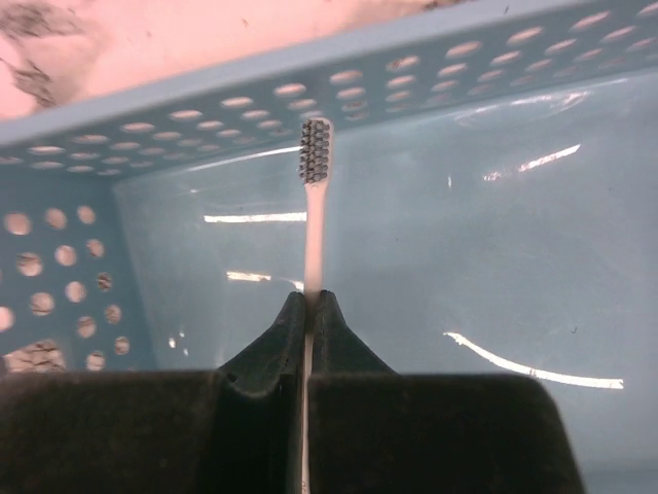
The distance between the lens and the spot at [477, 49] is 4 in.
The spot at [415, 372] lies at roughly 7 in from the camera.
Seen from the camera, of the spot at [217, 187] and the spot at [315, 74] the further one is the spot at [217, 187].
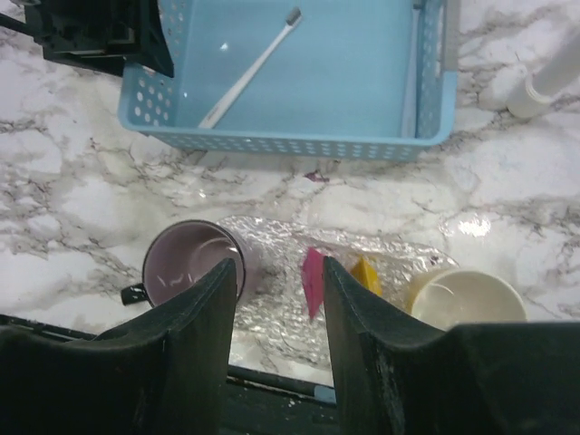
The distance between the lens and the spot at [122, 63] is 13 in.
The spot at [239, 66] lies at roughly 16 in from the camera.
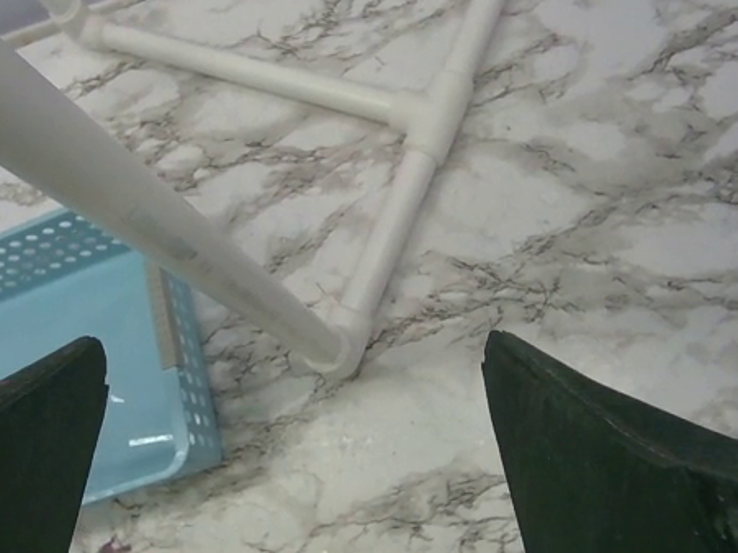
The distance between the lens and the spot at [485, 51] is 20 in.
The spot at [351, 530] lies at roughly 17 in from the camera.
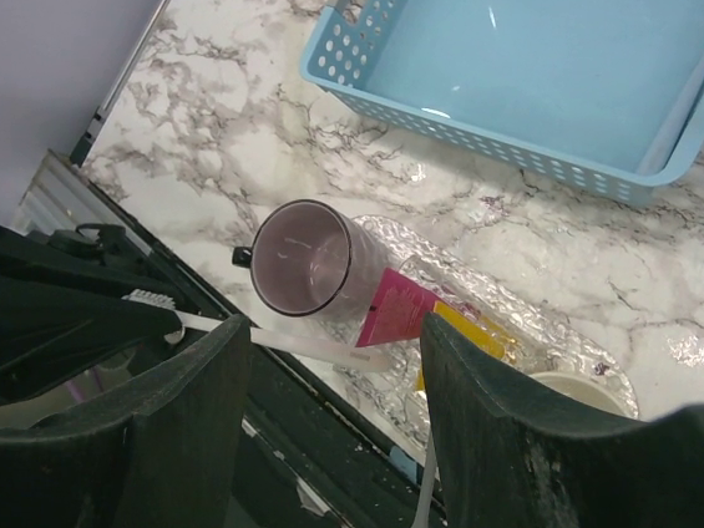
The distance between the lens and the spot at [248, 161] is 21 in.
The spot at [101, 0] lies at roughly 25 in from the camera.
